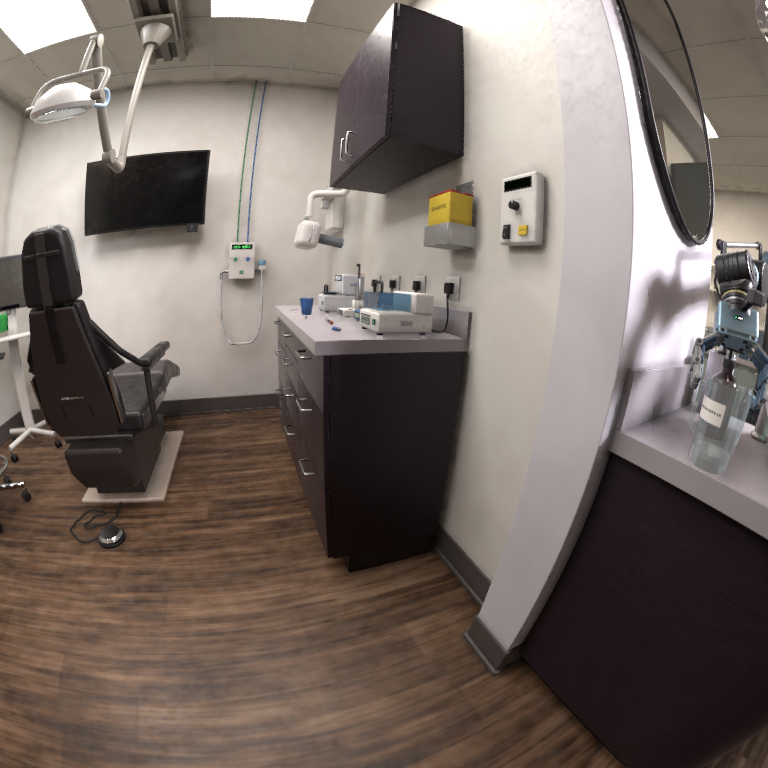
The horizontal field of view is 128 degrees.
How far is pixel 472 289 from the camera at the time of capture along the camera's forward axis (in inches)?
41.66

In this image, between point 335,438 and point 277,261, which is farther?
point 277,261

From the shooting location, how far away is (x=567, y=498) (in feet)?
1.97

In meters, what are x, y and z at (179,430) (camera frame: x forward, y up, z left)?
(2.236, -0.347, 1.527)

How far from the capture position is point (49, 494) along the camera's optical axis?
1218 mm

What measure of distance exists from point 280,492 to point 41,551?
52.01 inches

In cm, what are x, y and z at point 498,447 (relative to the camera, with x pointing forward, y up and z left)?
(99.2, -19.3, -34.8)

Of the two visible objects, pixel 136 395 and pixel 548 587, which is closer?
pixel 548 587

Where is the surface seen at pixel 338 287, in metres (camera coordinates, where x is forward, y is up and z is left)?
(1.735, 0.504, 0.238)

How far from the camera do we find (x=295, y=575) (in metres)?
1.16

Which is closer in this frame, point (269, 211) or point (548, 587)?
point (548, 587)

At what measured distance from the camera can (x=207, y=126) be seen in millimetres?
1898

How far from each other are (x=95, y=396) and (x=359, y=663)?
135.6cm

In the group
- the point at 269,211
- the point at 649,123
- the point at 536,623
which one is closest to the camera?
the point at 649,123

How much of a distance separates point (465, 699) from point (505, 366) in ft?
3.32

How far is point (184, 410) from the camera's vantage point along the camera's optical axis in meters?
2.50

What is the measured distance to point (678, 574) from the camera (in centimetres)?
38.6

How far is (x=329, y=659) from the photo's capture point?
81.5 centimetres

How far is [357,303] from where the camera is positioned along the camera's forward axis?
5.133ft

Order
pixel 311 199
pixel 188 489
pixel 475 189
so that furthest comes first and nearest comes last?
1. pixel 311 199
2. pixel 188 489
3. pixel 475 189

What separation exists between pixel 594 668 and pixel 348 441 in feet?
3.11

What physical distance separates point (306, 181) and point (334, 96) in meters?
0.87

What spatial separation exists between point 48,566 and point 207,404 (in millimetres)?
1864
